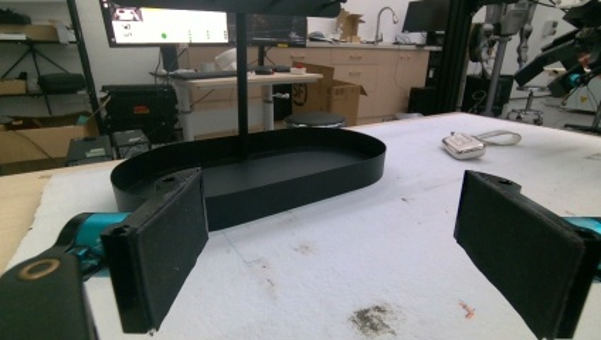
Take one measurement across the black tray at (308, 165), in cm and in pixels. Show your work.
True size ≈ 25.2 cm
Opposite edges: (116, 197), (383, 162)
Apparent size = √((383 - 116)² + (197 - 162)²) = 269 px
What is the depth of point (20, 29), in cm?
212.9
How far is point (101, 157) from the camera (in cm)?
129.4
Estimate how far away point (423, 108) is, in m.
3.022
